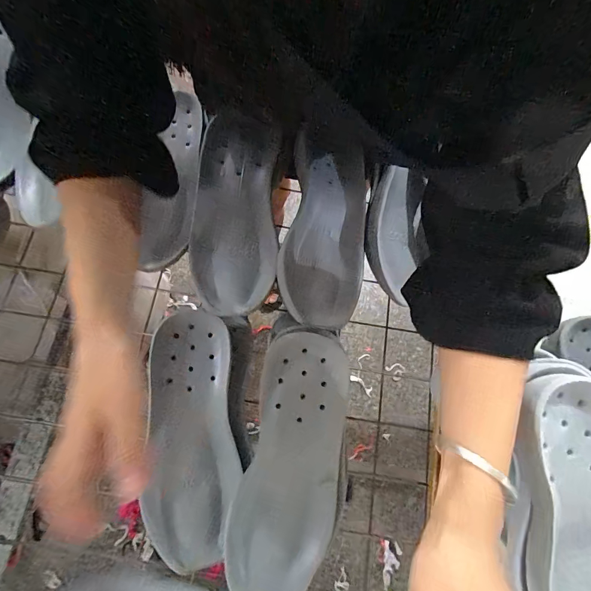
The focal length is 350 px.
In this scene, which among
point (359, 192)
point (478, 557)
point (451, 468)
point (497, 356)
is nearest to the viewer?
point (478, 557)

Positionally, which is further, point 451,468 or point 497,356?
point 497,356

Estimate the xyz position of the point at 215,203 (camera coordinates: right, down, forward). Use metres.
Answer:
(-0.104, -0.119, 0.457)

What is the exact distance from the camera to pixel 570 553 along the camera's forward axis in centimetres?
33.1

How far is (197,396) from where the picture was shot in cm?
41.2

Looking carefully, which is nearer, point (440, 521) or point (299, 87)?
point (440, 521)

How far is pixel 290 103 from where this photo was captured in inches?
16.93

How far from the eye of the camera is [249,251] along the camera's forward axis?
44.8cm

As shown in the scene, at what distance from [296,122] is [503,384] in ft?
1.20

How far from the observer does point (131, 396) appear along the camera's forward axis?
0.798 ft

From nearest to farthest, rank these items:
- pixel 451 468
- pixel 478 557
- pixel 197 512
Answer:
1. pixel 478 557
2. pixel 451 468
3. pixel 197 512

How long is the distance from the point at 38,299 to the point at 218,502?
41.1 cm

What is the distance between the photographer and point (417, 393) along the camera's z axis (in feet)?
1.60

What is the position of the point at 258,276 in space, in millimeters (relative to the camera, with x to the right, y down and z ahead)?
(-47, -23, 439)

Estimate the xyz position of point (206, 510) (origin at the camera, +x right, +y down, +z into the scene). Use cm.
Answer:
(-10.2, 24.6, 40.4)

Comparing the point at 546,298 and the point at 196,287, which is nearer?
the point at 546,298

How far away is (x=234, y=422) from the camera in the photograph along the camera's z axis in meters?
0.41

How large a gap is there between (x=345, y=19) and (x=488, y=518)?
46.8 centimetres

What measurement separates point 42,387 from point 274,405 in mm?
324

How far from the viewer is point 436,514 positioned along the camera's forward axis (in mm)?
227

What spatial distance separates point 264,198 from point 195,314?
0.562ft

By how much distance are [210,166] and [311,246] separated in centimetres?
17.0

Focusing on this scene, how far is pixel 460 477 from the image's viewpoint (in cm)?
23.4
